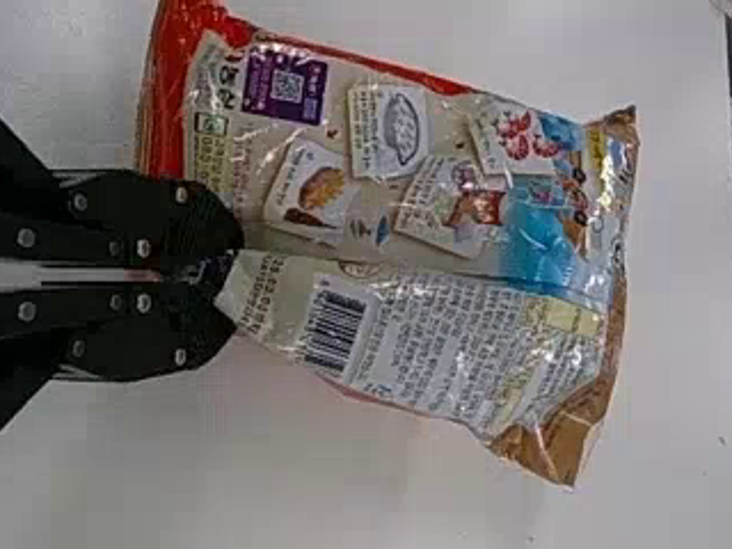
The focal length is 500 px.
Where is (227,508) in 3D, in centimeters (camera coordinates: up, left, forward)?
(-9.3, 5.4, 19.9)

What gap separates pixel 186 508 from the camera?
0.19 m

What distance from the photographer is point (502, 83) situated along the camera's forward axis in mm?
328

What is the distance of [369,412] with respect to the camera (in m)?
0.23

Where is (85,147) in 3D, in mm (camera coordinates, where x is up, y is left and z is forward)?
(53, 116, 212)

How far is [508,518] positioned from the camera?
0.25 m

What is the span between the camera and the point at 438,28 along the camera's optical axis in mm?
314

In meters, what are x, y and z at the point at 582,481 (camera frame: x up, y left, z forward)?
(-0.119, -0.124, 0.277)

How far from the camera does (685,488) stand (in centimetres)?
31.1

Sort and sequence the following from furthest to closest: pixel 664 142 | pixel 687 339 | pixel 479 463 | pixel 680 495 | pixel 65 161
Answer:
pixel 664 142
pixel 687 339
pixel 680 495
pixel 479 463
pixel 65 161

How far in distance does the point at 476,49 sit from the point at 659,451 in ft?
0.95

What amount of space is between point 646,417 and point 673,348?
0.06 meters

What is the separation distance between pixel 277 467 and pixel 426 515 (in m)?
0.08

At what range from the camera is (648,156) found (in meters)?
0.38

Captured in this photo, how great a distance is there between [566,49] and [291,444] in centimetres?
34.4

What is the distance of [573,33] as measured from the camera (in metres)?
0.38

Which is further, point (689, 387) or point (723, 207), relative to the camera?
point (723, 207)

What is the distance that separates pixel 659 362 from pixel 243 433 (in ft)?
0.92

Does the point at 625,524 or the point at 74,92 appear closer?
the point at 74,92

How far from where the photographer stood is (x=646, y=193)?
0.37m

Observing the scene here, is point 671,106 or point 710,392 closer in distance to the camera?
point 710,392

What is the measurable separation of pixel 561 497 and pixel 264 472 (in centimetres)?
16.7

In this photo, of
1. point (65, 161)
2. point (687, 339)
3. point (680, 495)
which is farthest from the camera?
point (687, 339)
